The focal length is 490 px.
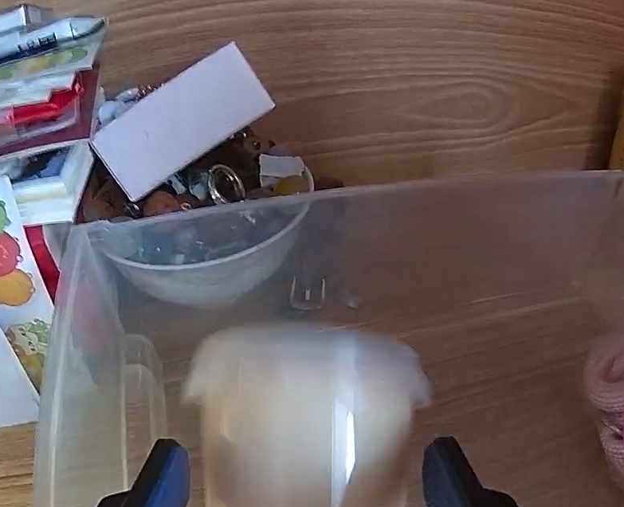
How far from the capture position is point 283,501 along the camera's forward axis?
0.330 feet

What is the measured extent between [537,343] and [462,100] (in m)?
0.163

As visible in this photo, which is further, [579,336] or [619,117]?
[619,117]

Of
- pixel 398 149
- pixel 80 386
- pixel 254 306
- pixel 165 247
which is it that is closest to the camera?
pixel 80 386

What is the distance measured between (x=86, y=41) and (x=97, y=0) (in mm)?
71

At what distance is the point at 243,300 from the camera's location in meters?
0.209

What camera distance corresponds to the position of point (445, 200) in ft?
0.646

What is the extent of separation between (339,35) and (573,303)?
194 millimetres

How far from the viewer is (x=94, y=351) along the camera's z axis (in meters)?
0.148

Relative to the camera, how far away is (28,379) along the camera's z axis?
6.81 inches

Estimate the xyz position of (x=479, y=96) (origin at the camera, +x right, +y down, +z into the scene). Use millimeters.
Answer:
(108, -106, 298)

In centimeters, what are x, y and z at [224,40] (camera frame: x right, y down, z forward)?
(-4.5, -11.4, 24.0)

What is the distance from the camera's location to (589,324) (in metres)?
0.229

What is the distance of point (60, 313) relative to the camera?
0.130 metres

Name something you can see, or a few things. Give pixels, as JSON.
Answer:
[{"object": "clear plastic bin", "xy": [468, 224]}]

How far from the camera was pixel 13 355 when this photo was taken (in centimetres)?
16.5

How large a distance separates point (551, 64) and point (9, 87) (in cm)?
31.7

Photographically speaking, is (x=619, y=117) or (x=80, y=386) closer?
(x=80, y=386)
